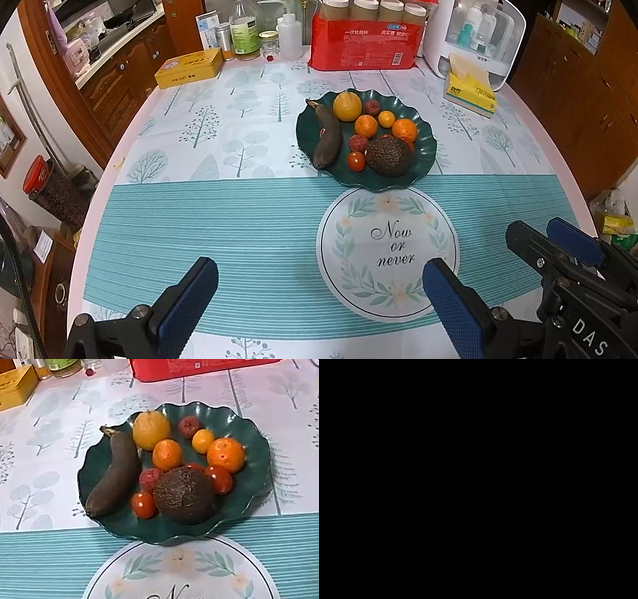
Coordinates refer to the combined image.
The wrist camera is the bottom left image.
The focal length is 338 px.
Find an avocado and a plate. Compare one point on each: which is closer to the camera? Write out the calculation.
Avocado: pixel (183, 493), depth: about 33.3 cm
Plate: pixel (255, 482), depth: about 38.1 cm
Comparison: 33.3 < 38.1
Closer to the camera: avocado
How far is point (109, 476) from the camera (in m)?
0.390
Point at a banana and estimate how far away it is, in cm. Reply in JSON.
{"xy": [115, 480], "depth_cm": 38.8}
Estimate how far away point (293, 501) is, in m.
0.385
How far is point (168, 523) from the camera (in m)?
0.376
